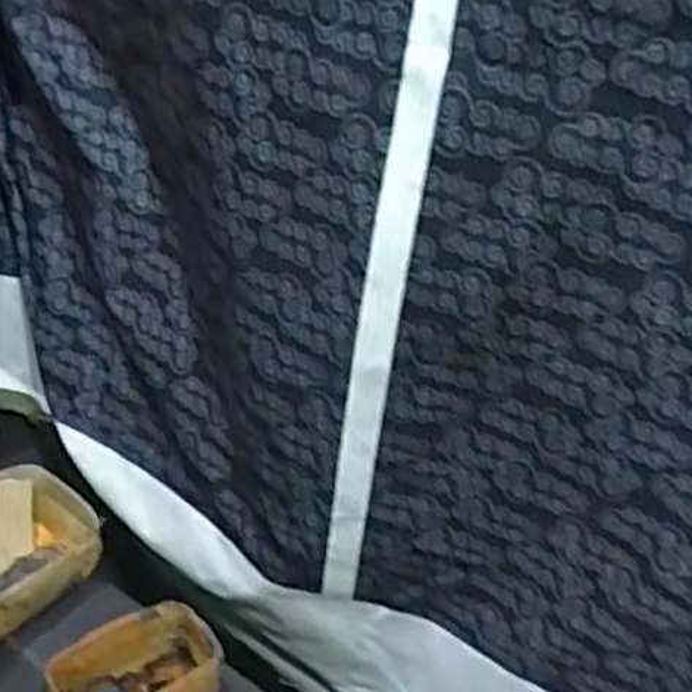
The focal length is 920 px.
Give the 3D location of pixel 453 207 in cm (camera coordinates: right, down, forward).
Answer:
(7.2, -9.1, 64.6)

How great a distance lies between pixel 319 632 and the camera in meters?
0.93

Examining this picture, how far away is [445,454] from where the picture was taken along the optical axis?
76.3cm

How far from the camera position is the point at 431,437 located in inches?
29.69

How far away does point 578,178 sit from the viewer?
60.8 cm

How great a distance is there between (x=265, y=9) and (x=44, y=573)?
46.2cm

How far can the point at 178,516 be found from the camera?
38.19 inches

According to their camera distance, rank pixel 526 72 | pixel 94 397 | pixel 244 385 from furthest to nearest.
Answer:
pixel 94 397 > pixel 244 385 > pixel 526 72

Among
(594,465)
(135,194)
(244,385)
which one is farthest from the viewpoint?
(135,194)

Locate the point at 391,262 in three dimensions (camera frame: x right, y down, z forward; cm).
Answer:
(3.2, -5.8, 68.2)

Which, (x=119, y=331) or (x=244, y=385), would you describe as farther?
(x=119, y=331)

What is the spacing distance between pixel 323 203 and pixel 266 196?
0.05 metres

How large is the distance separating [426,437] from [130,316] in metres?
0.36

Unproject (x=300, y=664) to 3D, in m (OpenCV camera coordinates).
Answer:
(-0.050, 0.353, 0.980)

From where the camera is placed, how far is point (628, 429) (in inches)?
26.71

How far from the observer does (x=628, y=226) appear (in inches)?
23.96

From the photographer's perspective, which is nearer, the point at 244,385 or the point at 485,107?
the point at 485,107

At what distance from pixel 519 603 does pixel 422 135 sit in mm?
412

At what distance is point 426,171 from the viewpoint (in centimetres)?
64.4

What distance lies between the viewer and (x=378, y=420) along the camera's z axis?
75.4 cm

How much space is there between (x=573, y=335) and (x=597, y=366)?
0.090ft

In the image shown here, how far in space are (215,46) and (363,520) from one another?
406 millimetres

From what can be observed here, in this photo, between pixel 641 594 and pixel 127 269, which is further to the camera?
pixel 127 269
